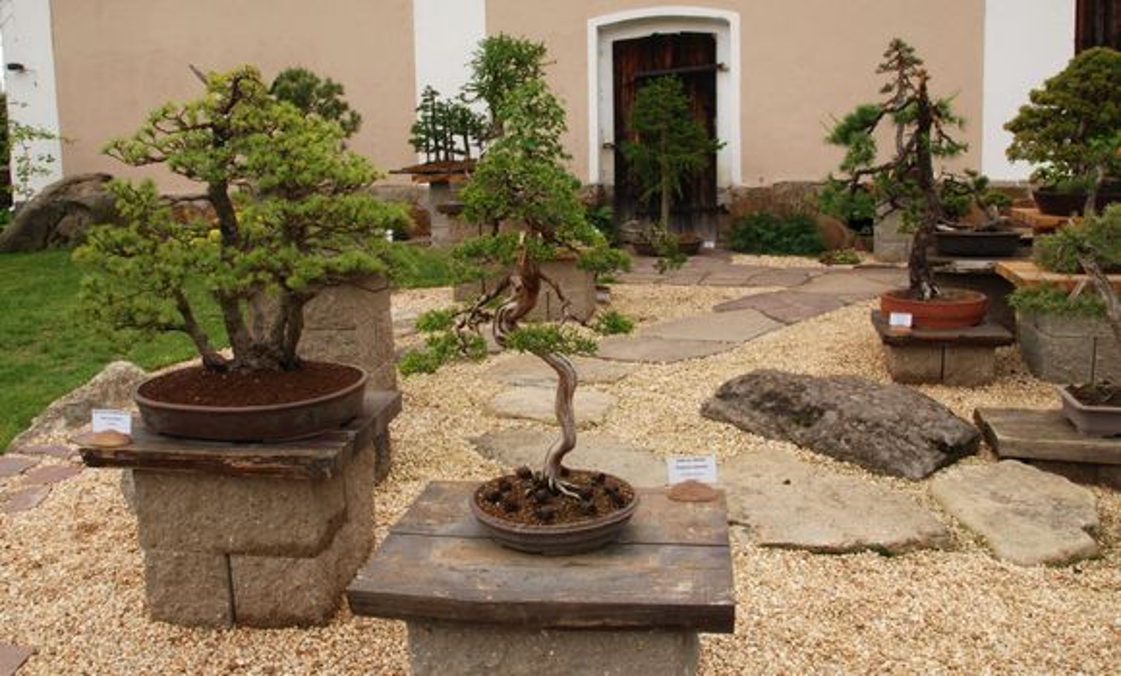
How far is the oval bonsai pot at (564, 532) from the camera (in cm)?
230.1
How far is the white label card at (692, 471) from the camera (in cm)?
265.6
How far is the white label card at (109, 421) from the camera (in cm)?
281.1
